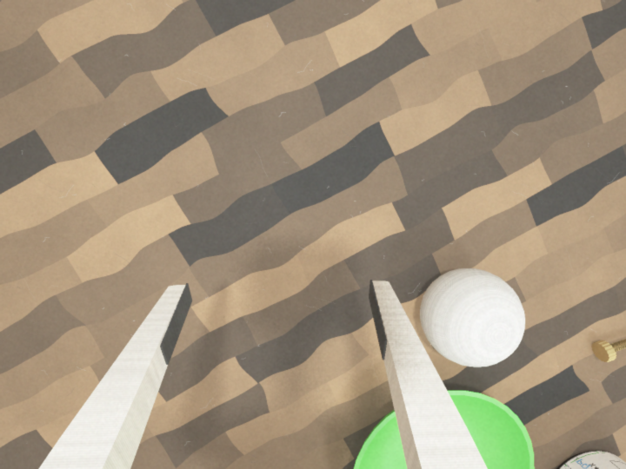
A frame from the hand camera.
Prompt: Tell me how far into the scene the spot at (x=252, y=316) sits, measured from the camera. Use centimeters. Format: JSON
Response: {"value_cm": 23.5}

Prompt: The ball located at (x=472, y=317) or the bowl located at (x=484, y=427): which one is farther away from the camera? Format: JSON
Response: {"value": "bowl"}

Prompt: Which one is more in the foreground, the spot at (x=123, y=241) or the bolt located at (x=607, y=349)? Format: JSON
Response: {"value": "spot at (x=123, y=241)"}

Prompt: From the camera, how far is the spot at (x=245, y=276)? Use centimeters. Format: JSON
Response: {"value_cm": 23.1}

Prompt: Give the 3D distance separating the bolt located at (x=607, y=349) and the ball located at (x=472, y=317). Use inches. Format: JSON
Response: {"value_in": 5.5}

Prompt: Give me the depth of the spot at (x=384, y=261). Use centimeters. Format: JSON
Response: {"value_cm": 24.0}

